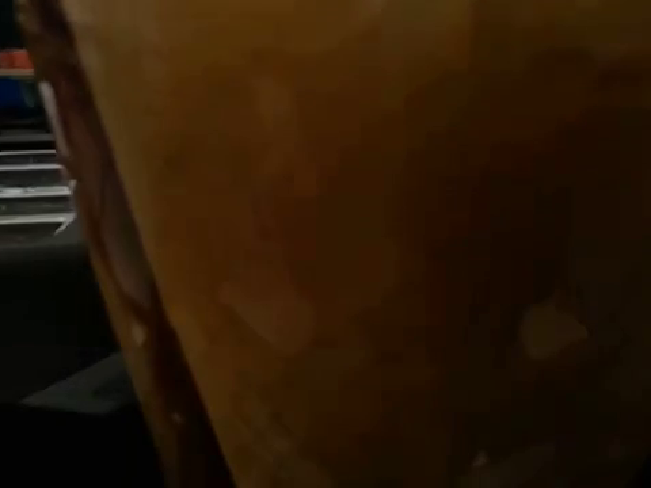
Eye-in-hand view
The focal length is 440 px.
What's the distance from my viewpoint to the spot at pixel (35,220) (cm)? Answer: About 27.6 centimeters.
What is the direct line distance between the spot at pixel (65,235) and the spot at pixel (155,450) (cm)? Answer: About 23.3 centimeters.
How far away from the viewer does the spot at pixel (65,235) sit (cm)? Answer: About 25.4 centimeters.
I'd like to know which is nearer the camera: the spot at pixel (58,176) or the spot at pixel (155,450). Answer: The spot at pixel (155,450).
